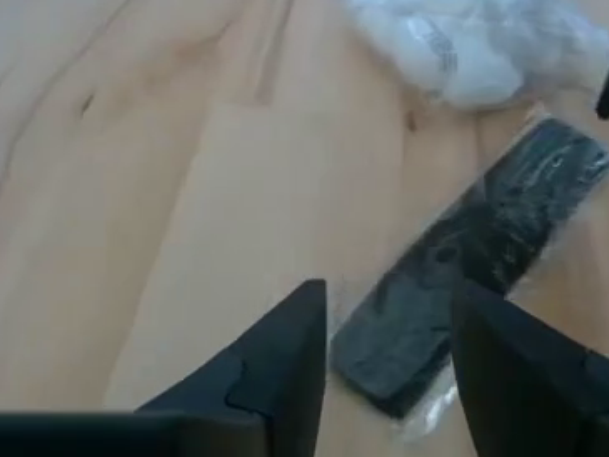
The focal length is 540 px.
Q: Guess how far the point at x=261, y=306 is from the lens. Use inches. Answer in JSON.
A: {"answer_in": 6.1}
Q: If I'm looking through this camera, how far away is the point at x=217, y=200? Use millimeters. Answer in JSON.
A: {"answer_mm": 177}
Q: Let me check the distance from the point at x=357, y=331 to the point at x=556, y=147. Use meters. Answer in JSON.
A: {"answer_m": 0.100}
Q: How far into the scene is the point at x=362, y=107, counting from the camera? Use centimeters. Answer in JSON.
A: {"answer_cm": 20.2}
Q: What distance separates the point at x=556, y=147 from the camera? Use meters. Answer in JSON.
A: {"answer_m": 0.183}
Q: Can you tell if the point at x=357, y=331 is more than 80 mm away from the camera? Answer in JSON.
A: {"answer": true}
